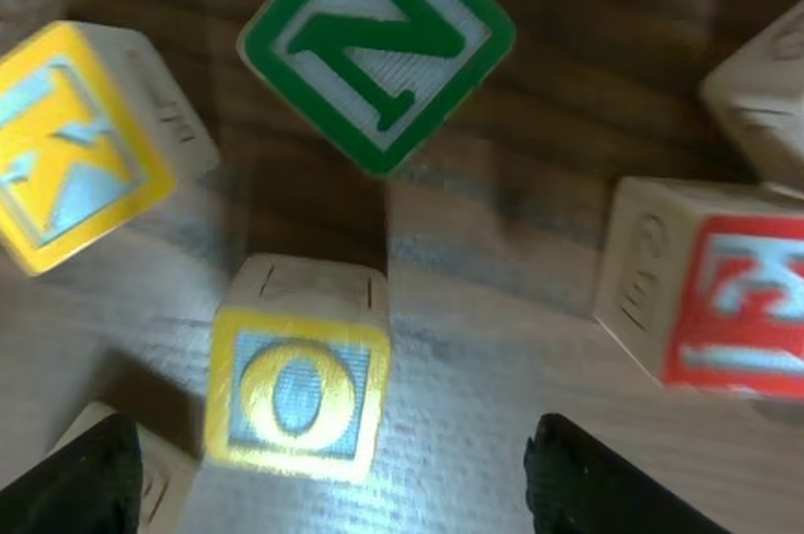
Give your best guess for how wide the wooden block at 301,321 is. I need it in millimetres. 29 mm.
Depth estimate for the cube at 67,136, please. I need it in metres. 0.092 m.
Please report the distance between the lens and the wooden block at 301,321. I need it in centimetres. 9.8 cm.
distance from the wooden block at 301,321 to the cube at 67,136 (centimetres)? 4.6 cm.
